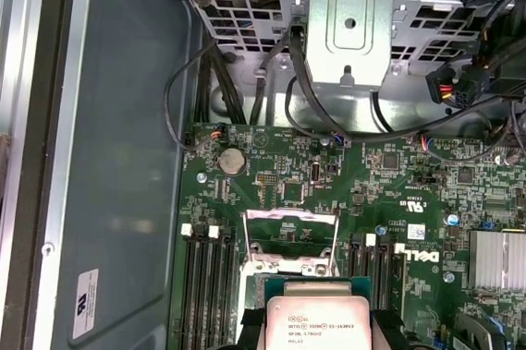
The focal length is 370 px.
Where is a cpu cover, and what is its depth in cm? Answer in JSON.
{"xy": [289, 222], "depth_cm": 28.4}
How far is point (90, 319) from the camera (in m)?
0.179
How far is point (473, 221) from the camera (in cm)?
27.9
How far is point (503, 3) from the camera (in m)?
0.202
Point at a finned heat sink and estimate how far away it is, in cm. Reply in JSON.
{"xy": [504, 260], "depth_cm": 26.5}
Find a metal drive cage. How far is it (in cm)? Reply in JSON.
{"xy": [344, 8], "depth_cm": 21.0}
